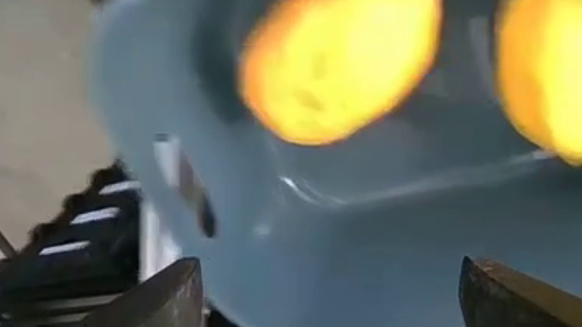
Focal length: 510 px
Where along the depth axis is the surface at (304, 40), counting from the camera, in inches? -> 6.5 in
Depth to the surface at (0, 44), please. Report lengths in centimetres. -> 130.1 cm
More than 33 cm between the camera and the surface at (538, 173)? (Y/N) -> N
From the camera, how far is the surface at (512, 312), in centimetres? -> 8.4 cm
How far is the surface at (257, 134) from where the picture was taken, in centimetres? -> 23.7 cm
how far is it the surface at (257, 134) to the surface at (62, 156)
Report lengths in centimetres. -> 137.0 cm
